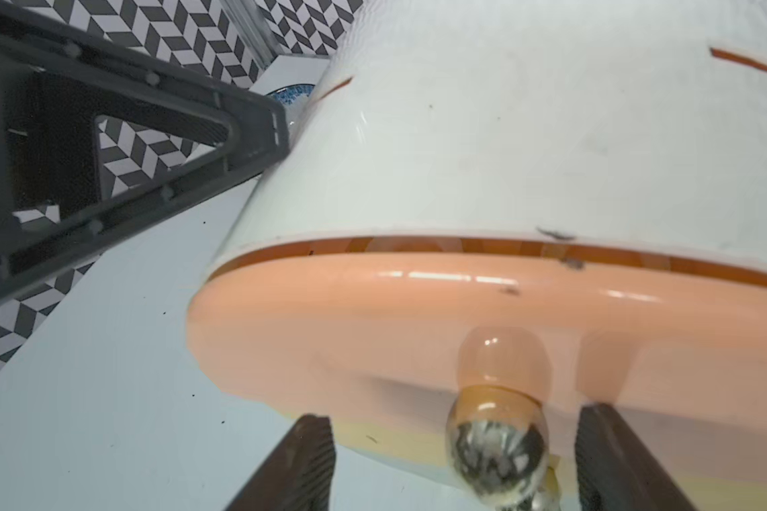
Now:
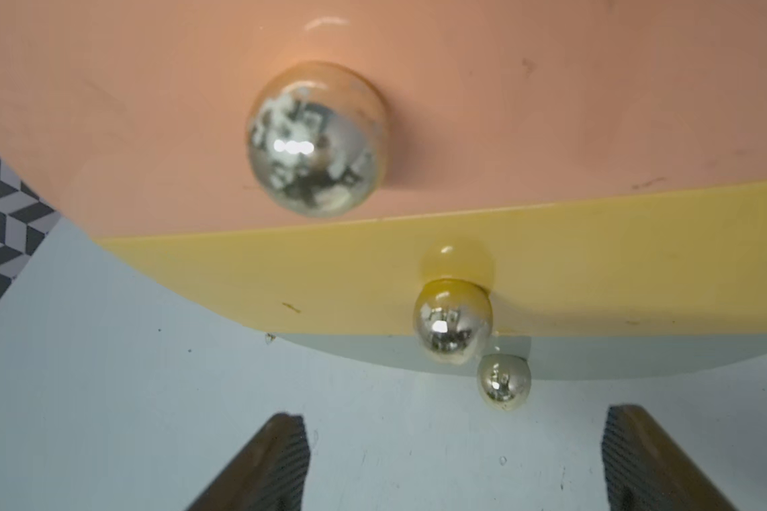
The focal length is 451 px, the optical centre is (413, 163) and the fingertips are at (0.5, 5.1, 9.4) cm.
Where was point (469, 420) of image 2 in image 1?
out of view
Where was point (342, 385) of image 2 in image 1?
[374, 481]
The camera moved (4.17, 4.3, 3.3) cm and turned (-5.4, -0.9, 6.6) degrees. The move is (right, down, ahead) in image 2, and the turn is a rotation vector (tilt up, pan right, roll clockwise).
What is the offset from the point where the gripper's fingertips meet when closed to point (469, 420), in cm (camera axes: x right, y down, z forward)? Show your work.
Match in image 1: out of view, so can't triangulate
Estimated depth ≈ 23.1 cm
Right of the camera ≈ 2.8 cm
Down from the camera ≈ 12.3 cm
Offset = (right, down, depth) - fingertips = (2.8, 12.3, 23.1) - (0.5, 5.1, 9.4) = (2.3, 7.2, 13.7) cm
Between the fingers? no
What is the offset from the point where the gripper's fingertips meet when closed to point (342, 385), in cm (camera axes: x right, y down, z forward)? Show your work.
Match in image 1: (374, 481)
Lens distortion: small
With the camera's turn undone = (374, 481) rotated by (5.4, 0.9, -6.6) degrees = (415, 423)
Disparity in x = 415 - 342 = 73 px
Pixels from centre = 415 - 413 = 2 px
Depth = (focal length × move right - pixels from centre × move ahead) / disparity = (451 × 4.17 - 2 × 3.3) / 73 = (1880.67 - 6.6) / 73 = 1874.07 / 73 = 25.7 cm
Right of the camera ≈ -4.1 cm
Down from the camera ≈ 11.8 cm
Offset = (right, down, depth) - fingertips = (-4.1, 11.8, 25.7) - (0.5, 5.1, 9.4) = (-4.6, 6.7, 16.3) cm
Between the fingers? no
